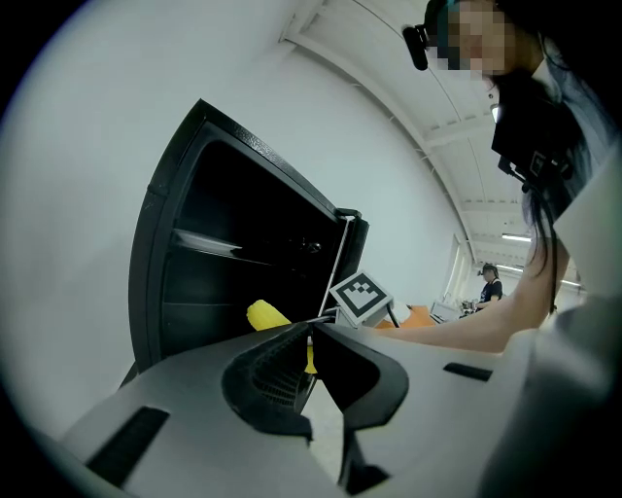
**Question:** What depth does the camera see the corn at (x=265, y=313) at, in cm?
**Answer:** approximately 22.7cm

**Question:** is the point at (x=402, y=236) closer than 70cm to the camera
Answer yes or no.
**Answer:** no

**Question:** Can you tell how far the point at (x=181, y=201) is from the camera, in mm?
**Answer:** approximately 127mm

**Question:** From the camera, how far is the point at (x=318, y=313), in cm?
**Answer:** approximately 35.4cm

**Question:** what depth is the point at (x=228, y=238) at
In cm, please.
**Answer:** approximately 34.3cm

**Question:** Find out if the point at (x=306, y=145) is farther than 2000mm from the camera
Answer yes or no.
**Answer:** no

